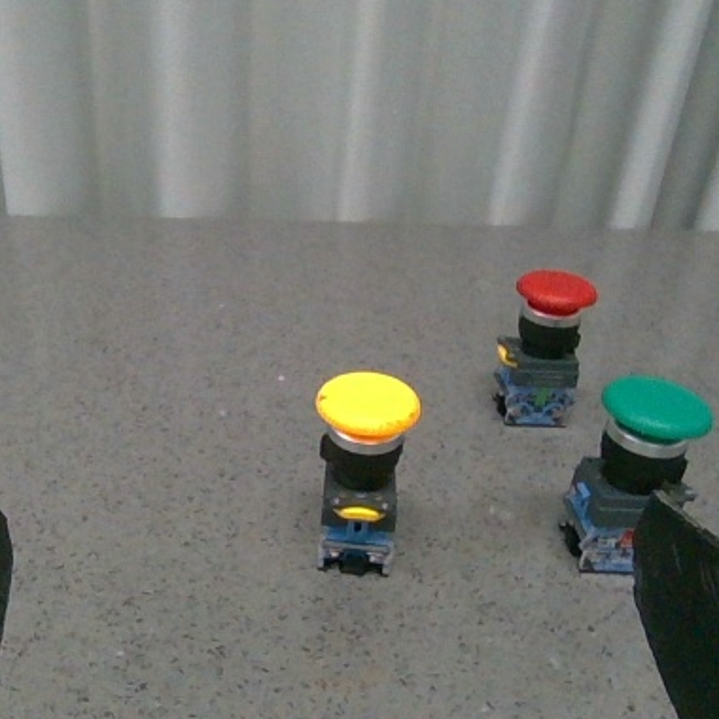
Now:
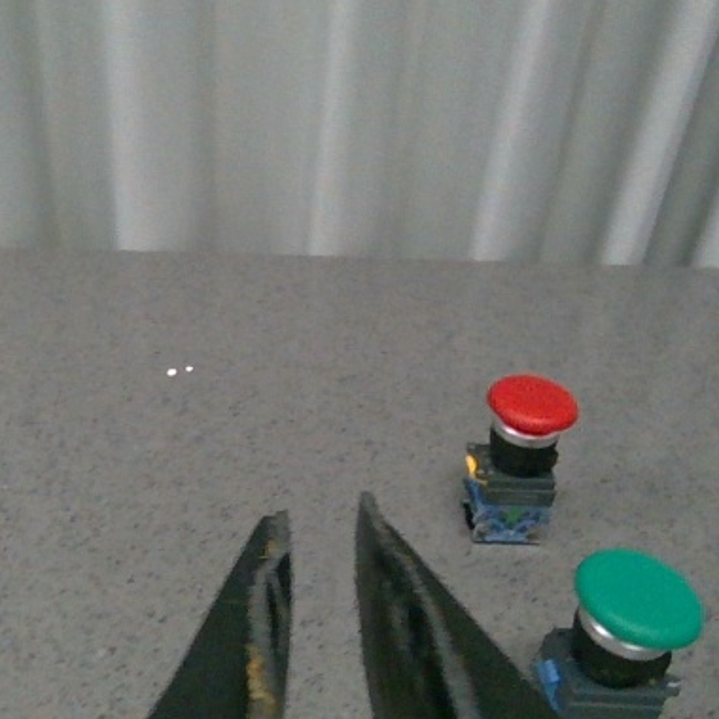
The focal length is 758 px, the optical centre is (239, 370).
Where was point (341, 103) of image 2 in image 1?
[370, 76]
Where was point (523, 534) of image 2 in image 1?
[550, 417]
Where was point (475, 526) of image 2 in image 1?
[507, 411]
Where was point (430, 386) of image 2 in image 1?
[458, 317]
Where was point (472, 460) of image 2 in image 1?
[502, 349]
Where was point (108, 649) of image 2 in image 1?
[187, 498]
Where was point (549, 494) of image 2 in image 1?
[573, 376]
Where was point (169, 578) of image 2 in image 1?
[235, 449]
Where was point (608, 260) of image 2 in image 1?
[617, 223]
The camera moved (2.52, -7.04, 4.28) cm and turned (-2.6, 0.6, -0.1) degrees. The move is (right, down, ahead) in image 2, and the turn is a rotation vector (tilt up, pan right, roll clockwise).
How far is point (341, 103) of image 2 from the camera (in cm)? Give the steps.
In image 1: (370, 76)
Lens distortion: small
Without the rotation = (370, 76) rotated by (2.6, -0.6, 0.1) degrees = (365, 36)
Parallax in y = 36 - 103 = -67 px
Pixels from centre = 36 - 370 = -334 px
Depth = (focal length × move down - pixels from centre × move ahead) / parallax = (758 × (-7.04) - (-334) × 4.28) / (-67) = (-5336.32 - (-1429.52)) / (-67) = -3906.8 / (-67) = 58.3 cm
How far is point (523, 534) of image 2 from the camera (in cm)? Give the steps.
In image 1: (550, 417)
Lens distortion: small
Without the rotation = (550, 417) rotated by (2.6, -0.6, 0.1) degrees = (540, 383)
Parallax in y = 383 - 534 = -151 px
Pixels from centre = 383 - 370 = 13 px
Depth = (focal length × move down - pixels from centre × move ahead) / parallax = (758 × (-7.04) - 13 × 4.28) / (-151) = (-5336.32 - 55.64) / (-151) = -5391.96 / (-151) = 35.7 cm
